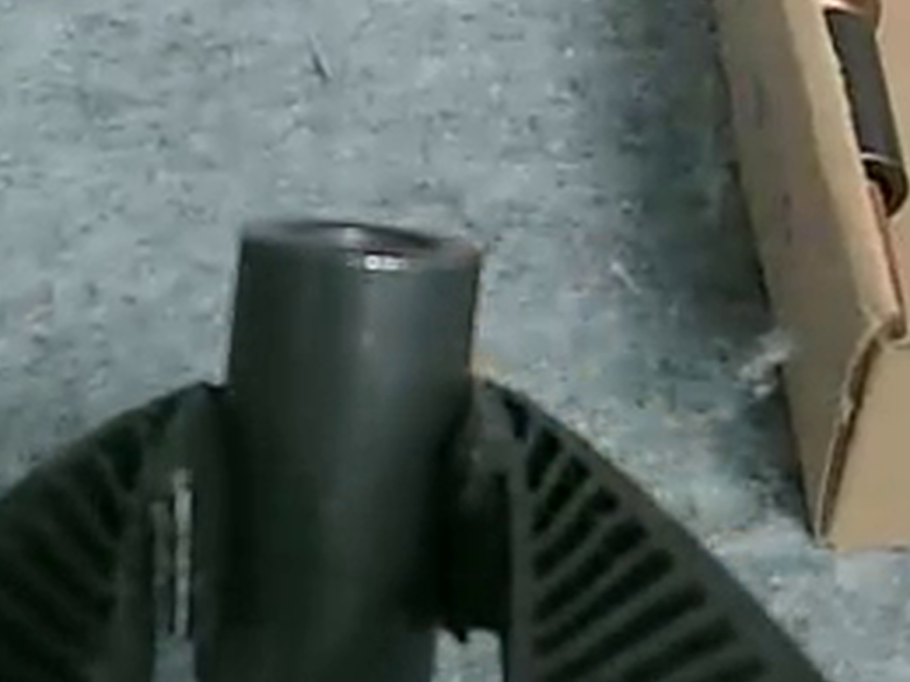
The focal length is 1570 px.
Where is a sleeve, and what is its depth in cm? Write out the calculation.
Location: (344, 463)
Edges: (219, 463), (456, 491)
Apparent span = sqrt((456 - 219)**2 + (491 - 463)**2) = 239 px
Physical span ~ 1.8 cm
Depth = focal length * physical span / apparent span = 1570 * 1.8 / 239 = 11.8 cm
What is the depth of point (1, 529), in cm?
10.2
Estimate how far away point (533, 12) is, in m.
0.296
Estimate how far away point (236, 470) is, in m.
0.119
